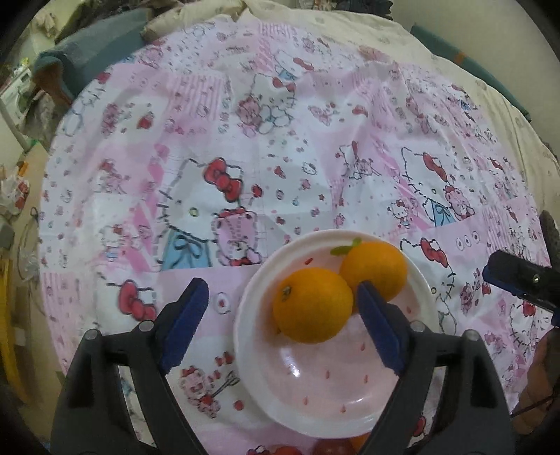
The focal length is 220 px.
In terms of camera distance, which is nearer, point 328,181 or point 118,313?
point 118,313

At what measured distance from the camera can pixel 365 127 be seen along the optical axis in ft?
0.928

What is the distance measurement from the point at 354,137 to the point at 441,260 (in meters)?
0.197

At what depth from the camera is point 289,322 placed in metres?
0.145

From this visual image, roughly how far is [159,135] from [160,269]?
180mm

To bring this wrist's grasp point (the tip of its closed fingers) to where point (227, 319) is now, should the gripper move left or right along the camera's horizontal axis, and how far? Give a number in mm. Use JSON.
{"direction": "left", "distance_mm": 45}

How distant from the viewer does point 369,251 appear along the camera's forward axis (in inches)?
6.58

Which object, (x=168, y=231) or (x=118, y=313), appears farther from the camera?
(x=168, y=231)

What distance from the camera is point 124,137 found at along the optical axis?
218 mm

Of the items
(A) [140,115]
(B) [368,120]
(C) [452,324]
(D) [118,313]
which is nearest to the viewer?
(D) [118,313]

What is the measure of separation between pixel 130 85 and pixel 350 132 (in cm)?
34.0

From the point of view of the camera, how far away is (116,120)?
216 millimetres

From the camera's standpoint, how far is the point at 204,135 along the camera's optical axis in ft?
0.848

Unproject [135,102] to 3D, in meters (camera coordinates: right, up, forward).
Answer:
(-0.218, 0.184, 0.229)

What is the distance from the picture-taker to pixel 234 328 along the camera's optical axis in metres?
0.152

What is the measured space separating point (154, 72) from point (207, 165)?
22.2 cm

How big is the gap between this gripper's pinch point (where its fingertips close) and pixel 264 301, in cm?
5.2

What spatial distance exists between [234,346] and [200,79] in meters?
0.381

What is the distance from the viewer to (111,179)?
191mm

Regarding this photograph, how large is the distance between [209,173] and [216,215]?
0.054 metres

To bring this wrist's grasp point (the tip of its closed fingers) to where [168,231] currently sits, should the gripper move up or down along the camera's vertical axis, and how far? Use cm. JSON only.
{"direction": "up", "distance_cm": 2.8}

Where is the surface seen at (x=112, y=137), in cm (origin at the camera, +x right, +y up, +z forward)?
(-23.3, 12.1, 21.1)

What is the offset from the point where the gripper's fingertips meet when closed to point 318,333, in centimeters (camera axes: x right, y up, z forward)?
(2.7, -4.4, 1.0)

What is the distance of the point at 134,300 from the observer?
149mm

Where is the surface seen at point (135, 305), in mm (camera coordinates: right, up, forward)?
(-127, -70, 148)

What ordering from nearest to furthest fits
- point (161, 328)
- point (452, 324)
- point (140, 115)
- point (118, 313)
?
point (161, 328) → point (118, 313) → point (452, 324) → point (140, 115)

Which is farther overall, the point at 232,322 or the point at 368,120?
the point at 368,120
